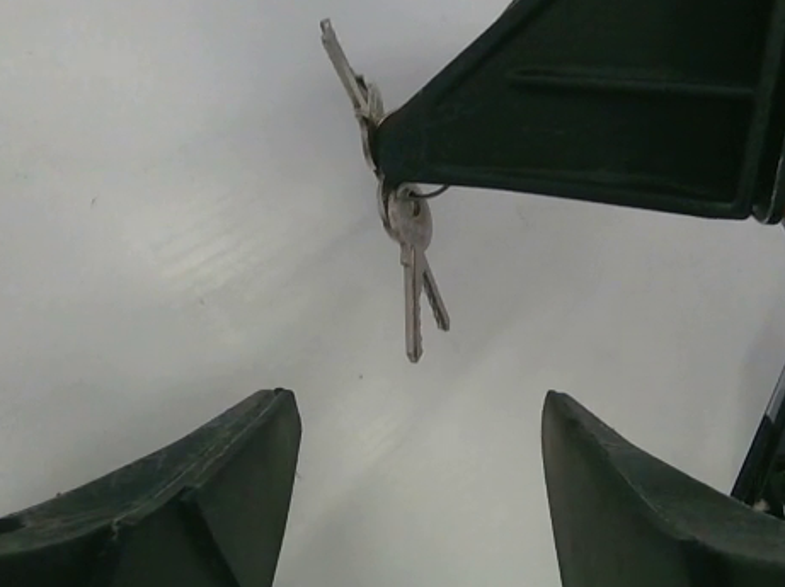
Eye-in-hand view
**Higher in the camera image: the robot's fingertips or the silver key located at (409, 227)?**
The silver key located at (409, 227)

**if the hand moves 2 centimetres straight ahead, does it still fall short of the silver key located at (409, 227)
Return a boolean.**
True

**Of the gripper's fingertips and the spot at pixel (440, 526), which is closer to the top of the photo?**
The gripper's fingertips

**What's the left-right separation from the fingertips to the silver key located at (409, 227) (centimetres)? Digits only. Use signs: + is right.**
-0.3

